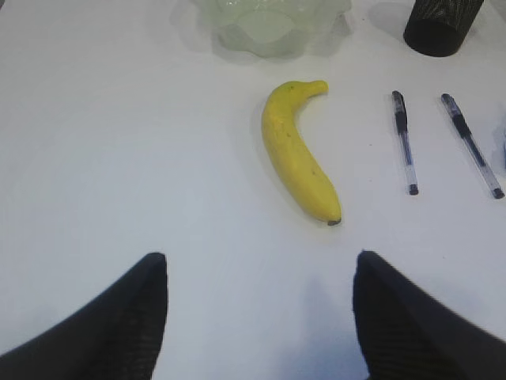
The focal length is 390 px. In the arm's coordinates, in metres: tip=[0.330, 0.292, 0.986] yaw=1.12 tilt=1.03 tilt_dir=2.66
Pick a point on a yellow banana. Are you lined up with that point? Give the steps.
Yellow banana: at (299, 153)
Going straight down, the gripper lands: below the image
Offset right in the image ≈ 0.052 m
Offset up in the image ≈ 0.205 m
Image right, in the arm's axes = (cos(yaw), sin(yaw)) = (cos(1.12), sin(1.12)) = (0.436, 0.900)
Image up, in the arm's axes = (-sin(yaw), cos(yaw)) = (-0.900, 0.436)
Move = offset right × image right + offset up × image up = 0.052 × (0.436, 0.900) + 0.205 × (-0.900, 0.436) = (-0.162, 0.136) m
Target = tip + move = (0.330, 0.292) + (-0.162, 0.136) = (0.168, 0.428) m
Distance to move = √((-0.162)² + 0.136²) = 0.212 m
Lined up (within 0.02 m)? 0.212 ≥ 0.02, so no
